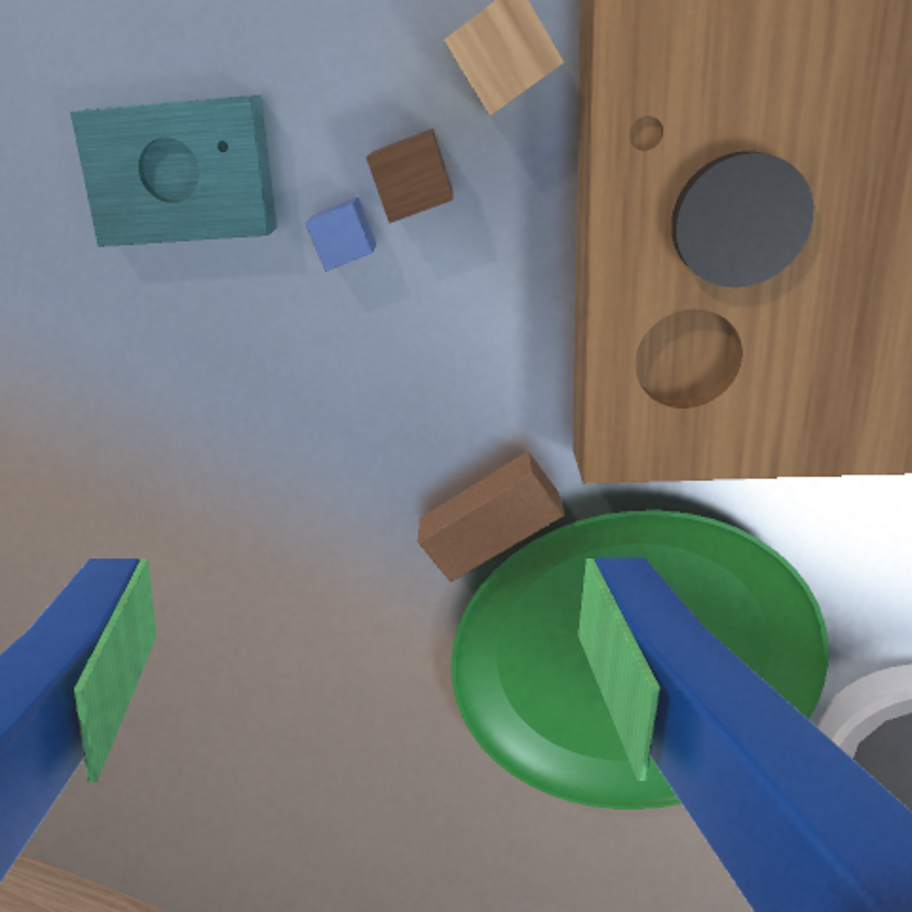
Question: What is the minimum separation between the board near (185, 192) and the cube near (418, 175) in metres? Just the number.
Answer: 0.043

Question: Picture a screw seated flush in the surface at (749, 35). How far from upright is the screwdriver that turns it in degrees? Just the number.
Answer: 0

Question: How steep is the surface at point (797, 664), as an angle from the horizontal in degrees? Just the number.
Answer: 23

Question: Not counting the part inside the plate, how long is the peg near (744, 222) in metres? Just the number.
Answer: 0.008

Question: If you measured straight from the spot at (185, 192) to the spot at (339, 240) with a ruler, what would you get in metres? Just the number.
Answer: 0.066

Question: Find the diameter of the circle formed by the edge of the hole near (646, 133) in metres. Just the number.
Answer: 0.012

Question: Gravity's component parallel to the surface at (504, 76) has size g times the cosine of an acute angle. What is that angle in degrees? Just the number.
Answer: 90

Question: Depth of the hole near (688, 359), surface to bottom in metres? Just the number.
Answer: 0.010

